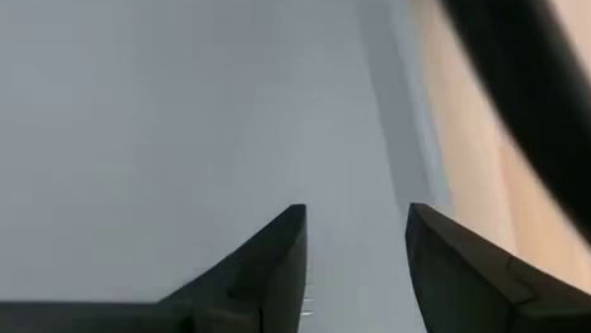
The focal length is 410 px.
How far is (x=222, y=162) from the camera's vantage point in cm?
20.6

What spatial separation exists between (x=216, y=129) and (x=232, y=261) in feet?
0.460

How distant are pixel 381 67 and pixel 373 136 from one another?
3.8cm

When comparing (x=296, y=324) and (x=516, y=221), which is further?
(x=516, y=221)

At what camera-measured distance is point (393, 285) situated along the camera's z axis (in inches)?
8.31

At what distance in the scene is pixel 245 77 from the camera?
21.0cm

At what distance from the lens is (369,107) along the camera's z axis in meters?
0.215

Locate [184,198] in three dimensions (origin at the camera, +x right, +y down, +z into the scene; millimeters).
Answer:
(-54, 16, 203)

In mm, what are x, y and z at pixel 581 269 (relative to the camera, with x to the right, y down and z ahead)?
(163, 59, 224)

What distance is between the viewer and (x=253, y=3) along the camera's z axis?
21.2cm

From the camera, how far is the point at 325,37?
215 millimetres

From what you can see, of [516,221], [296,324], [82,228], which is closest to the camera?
[296,324]

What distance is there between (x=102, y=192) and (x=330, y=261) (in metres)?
0.116

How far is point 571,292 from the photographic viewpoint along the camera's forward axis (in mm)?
60

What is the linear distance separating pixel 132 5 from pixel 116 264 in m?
0.127

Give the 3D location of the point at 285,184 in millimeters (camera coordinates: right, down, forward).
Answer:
(-5, 9, 208)

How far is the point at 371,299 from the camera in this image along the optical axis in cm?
21.0

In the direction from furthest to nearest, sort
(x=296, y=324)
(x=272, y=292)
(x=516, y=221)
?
(x=516, y=221) > (x=296, y=324) > (x=272, y=292)

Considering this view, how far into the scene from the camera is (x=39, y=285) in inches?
7.68

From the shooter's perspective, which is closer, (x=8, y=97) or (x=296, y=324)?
(x=296, y=324)

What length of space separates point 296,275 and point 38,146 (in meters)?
0.168

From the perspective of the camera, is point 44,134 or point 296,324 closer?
point 296,324

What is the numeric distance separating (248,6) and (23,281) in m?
0.170
